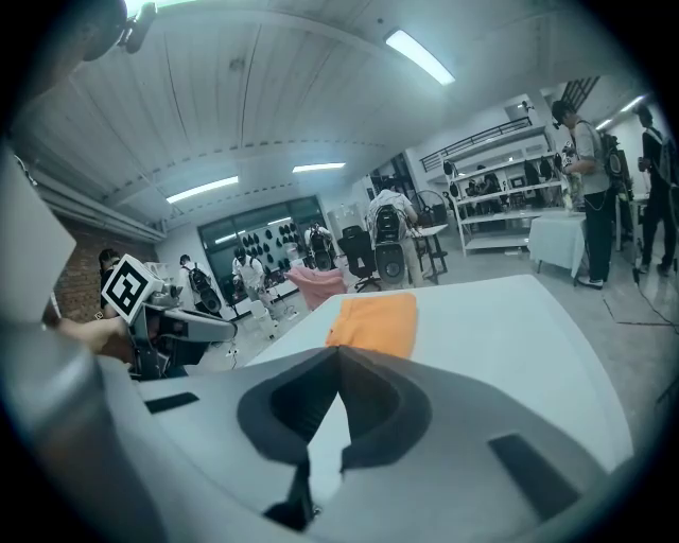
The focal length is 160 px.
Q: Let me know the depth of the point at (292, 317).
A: 2.69 metres
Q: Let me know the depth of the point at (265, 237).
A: 4.15 metres
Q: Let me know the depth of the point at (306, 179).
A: 3.96 metres
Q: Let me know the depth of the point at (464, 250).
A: 2.55 metres
